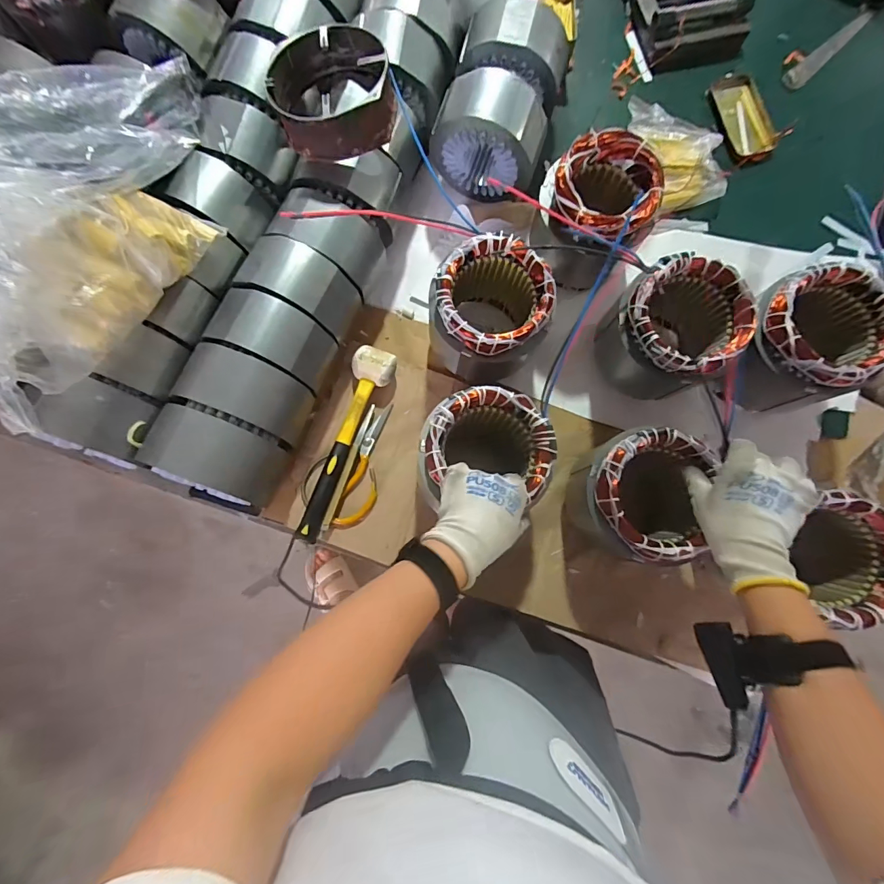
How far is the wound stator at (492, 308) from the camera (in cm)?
56.1
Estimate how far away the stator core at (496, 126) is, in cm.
60.3
